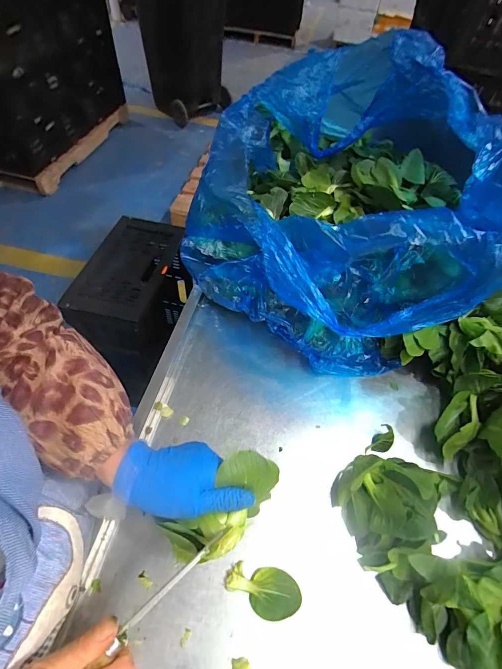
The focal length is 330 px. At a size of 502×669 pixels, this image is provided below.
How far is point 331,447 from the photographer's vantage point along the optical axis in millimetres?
450

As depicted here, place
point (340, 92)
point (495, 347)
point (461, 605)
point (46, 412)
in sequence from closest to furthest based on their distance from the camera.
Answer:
point (46, 412), point (461, 605), point (495, 347), point (340, 92)

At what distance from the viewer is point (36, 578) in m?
0.259

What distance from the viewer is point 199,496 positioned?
292 mm

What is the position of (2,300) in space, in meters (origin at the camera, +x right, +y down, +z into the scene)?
(-0.224, -0.031, 0.299)

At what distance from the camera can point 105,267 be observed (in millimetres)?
940

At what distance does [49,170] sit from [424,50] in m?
2.023

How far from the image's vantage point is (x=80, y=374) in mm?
302

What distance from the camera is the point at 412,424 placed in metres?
0.481

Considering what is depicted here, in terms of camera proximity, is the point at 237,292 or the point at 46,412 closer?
the point at 46,412

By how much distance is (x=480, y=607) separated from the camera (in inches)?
12.33

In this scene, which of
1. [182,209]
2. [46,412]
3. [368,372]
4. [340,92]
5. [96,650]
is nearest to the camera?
[96,650]

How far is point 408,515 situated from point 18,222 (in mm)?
2176

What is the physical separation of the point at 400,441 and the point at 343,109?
584mm

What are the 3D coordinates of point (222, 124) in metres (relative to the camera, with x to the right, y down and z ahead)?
(-0.045, -0.326, 0.520)

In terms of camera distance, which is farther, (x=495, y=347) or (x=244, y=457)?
(x=495, y=347)

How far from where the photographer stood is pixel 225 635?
32.8 centimetres

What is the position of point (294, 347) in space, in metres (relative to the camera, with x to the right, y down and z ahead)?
(0.069, 0.021, 0.538)

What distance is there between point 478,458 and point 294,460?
0.239m

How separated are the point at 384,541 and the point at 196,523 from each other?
8.37 inches

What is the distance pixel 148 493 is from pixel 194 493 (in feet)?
0.132

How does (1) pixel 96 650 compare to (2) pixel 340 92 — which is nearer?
(1) pixel 96 650

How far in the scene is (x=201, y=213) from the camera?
53.0 centimetres
